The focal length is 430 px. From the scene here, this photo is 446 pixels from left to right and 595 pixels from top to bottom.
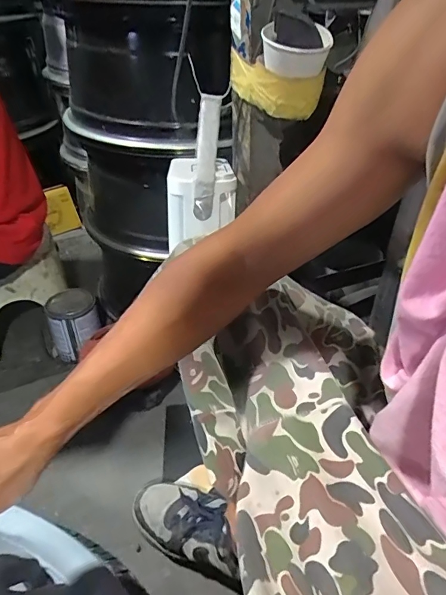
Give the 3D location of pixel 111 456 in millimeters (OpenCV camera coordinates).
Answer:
(-205, 294, 798)

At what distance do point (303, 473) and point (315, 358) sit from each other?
116 millimetres

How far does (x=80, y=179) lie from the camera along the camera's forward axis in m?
1.460

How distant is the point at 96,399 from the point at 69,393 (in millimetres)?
24

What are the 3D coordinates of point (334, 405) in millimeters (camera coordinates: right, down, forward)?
(101, 97, 391)

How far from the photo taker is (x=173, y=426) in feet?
2.843

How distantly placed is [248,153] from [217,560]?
1.863ft

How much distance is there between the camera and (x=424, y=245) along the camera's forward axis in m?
0.245

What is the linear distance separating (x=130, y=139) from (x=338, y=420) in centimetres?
61.0

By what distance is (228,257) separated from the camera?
389 mm

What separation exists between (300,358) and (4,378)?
2.524 ft

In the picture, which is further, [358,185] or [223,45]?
[223,45]

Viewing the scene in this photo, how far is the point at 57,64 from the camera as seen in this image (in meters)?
1.235

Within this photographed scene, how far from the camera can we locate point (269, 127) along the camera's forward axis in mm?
623

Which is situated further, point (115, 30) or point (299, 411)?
point (115, 30)

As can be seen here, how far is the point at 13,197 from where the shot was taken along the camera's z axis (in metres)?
0.808

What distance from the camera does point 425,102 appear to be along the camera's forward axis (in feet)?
0.797

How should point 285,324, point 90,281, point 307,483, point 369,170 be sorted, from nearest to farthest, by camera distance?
1. point 369,170
2. point 307,483
3. point 285,324
4. point 90,281

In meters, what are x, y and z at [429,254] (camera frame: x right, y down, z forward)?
(0.116, -0.024, 0.244)

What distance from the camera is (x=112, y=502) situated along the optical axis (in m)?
0.749

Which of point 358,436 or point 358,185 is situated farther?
point 358,436

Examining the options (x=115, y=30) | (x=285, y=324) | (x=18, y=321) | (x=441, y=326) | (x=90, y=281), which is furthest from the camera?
(x=90, y=281)

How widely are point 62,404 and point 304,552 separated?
0.748 ft
